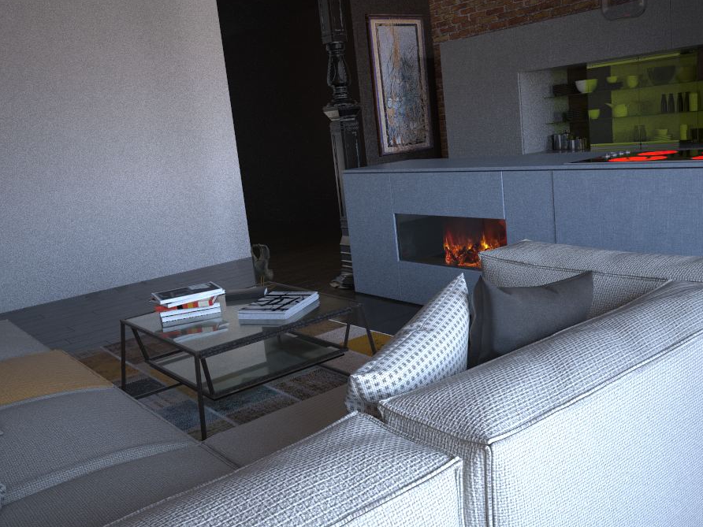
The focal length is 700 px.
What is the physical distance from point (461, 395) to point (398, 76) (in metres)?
6.70

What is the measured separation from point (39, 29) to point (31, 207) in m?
1.36

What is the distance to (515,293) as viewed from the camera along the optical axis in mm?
1524

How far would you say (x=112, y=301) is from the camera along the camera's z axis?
5.39 metres

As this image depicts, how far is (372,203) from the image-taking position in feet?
14.5

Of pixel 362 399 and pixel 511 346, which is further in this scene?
pixel 511 346

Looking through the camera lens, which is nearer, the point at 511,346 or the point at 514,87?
the point at 511,346

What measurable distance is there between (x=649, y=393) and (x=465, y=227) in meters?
2.58

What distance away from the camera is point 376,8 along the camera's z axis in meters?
7.30

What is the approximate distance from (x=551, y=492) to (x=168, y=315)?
2120 mm

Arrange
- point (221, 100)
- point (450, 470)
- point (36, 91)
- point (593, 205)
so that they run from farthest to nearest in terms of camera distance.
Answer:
1. point (221, 100)
2. point (36, 91)
3. point (593, 205)
4. point (450, 470)

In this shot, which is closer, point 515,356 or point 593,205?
point 515,356

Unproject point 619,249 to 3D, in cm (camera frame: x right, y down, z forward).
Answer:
(119, -6, 308)

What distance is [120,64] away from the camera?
18.9 ft

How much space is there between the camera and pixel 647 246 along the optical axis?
2.97m

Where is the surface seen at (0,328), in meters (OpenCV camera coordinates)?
(-1.66, 0.31, 3.35)

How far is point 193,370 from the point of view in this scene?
2.93 metres

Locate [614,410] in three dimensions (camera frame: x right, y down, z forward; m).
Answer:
(0.47, 0.26, 1.24)

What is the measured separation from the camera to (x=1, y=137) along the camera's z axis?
5.30m

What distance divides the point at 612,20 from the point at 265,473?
279 centimetres

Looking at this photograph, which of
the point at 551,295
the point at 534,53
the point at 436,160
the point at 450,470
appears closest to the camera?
the point at 450,470

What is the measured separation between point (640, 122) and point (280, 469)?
17.9 ft

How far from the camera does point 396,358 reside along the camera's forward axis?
1.34 metres
